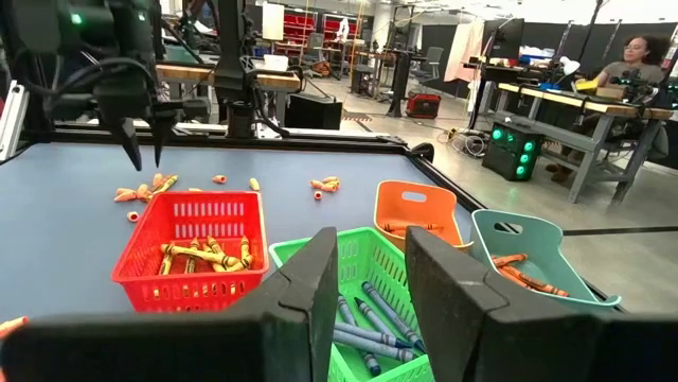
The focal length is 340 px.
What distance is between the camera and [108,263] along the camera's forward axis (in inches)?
13.51

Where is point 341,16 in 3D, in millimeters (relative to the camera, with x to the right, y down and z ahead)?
(71, -2425, 4739)

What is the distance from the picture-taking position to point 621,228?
9.300 feet

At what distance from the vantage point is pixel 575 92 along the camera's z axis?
10.238 feet

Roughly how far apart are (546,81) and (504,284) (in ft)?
13.685

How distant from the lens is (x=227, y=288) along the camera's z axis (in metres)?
0.269

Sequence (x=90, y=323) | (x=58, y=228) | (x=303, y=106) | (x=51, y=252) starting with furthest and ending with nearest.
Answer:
1. (x=303, y=106)
2. (x=58, y=228)
3. (x=51, y=252)
4. (x=90, y=323)

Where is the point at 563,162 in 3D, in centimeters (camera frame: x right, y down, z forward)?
(232.6, -29.7, 350.0)

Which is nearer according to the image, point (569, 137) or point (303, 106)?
point (303, 106)

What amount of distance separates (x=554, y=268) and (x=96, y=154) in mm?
725

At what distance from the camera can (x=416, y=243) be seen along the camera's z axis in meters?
0.092

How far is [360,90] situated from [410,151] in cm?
471.2

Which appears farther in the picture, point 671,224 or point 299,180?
point 671,224

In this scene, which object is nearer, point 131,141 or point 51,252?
point 51,252

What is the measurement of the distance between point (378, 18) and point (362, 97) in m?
1.103

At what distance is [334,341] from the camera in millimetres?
274

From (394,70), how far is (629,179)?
3.132m

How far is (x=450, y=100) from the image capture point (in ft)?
17.904

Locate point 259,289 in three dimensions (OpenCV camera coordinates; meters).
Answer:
(-0.015, 0.019, 0.067)

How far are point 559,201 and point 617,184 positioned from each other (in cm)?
118.1

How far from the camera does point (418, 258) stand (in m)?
0.091

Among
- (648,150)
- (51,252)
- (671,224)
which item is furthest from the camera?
(648,150)

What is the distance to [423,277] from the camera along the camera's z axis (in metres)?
0.089
